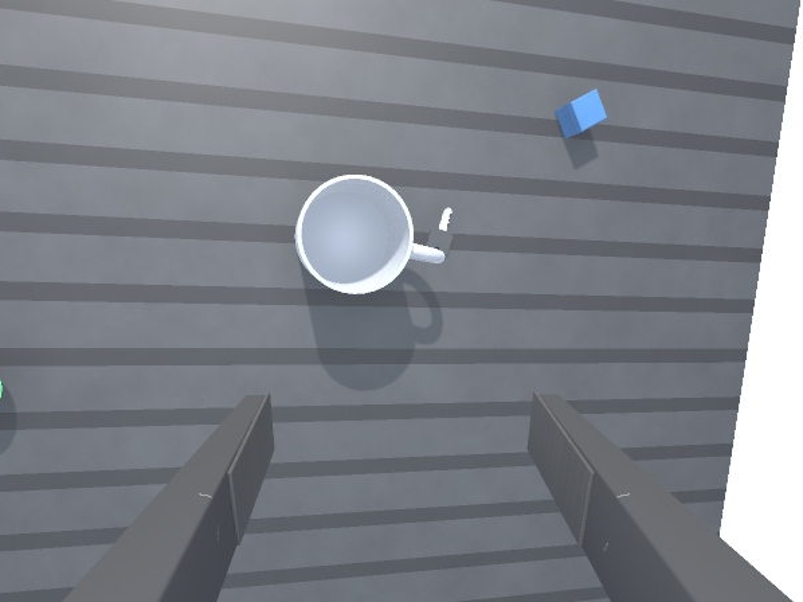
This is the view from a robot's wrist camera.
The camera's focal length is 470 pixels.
Question for the scene: gripper goes 20 cm ahead in its facing direction — is the mug at (357,234) still beyond it?
A: No B: Yes
=> B
How far is it, along the gripper's heading, from the fingertips to the point at (431,157)?
A: 24.3 cm B: 34.6 cm C: 17.1 cm D: 12.0 cm
=> B
teleop check: sideways distance from claw to the mug at (357,234)?
A: 2.2 cm to the left B: 2.2 cm to the right
=> A
how far to strafe and how far to raise or lower to aim at the block at (580,114)
A: 17.3 cm to the left and 10.1 cm down B: 17.3 cm to the right and 10.1 cm down C: 17.3 cm to the right and 10.1 cm up D: 17.3 cm to the left and 10.1 cm up
=> C
how much do i slide the jaws over and up or down so they're lined up on the point at (505,423)
A: 12.4 cm to the right and 18.7 cm up B: 12.4 cm to the left and 18.7 cm up C: 12.4 cm to the right and 18.7 cm down D: 12.4 cm to the left and 18.7 cm down
=> C
